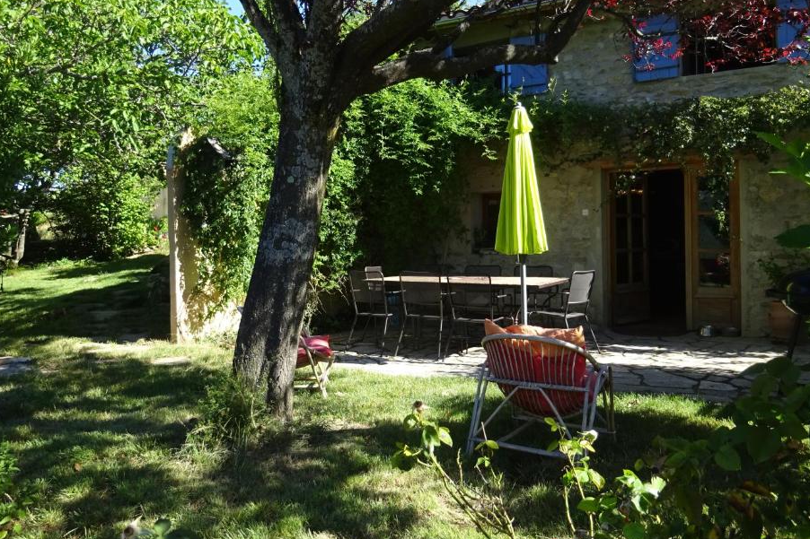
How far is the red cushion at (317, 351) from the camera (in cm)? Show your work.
Edge pixels: (297, 351), (333, 351)
Physical span ≈ 31.2 cm
Apparent span = 333 - 297 = 36 px
Focal length ≈ 640 px
Depth = focal length × physical span / apparent span = 640 × 31.2 / 36 = 554.7 cm
